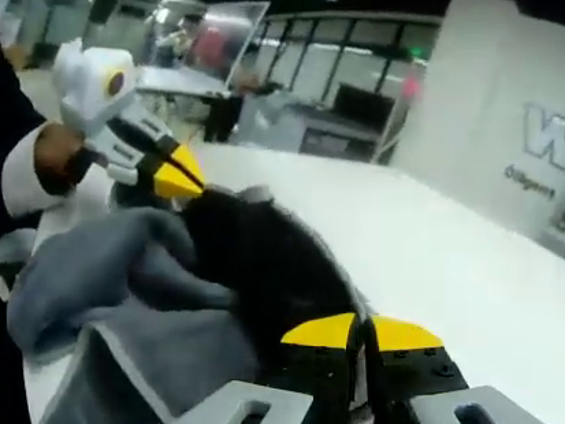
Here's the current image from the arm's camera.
Prompt: How much farther away does the point at (300, 130) sit than the point at (382, 170)? Round it.
Response: around 1.3 metres

Prompt: From this vantage point, how far off is the point at (357, 56)? Round it.
Response: around 3.9 metres

Prompt: Quick one: depth of the point at (489, 264)? Round it.
Response: around 0.5 metres

Prompt: Would you say the point at (211, 369) is behind the point at (379, 134), depth-wise, from the camera's view?
Response: no

Prompt: how far is it the point at (300, 130) to the point at (357, 56)
Round it.
Response: around 2.5 metres

Prompt: how far away is the point at (379, 134) from the point at (411, 36)
Round it.
Response: around 1.8 metres

Prompt: How far away from the viewer does the point at (411, 36) sit? Round it.
Response: around 3.1 metres

